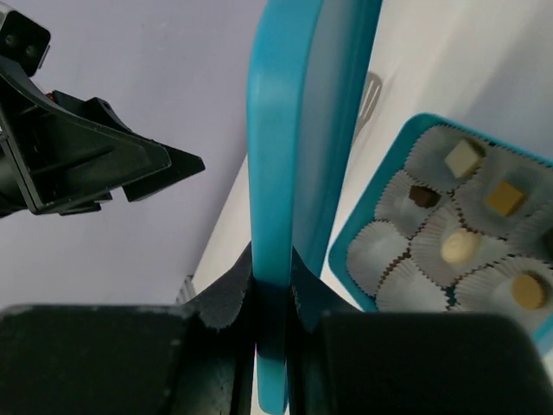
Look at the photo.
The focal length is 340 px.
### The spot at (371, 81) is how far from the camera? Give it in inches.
16.2

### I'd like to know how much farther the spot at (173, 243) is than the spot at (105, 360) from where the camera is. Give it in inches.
28.6

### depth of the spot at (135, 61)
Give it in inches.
21.6

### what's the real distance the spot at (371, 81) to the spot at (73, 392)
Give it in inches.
17.3

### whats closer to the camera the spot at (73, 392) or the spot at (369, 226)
spot at (73, 392)

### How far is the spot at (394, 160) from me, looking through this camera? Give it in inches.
13.6

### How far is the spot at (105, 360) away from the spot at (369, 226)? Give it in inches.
14.0

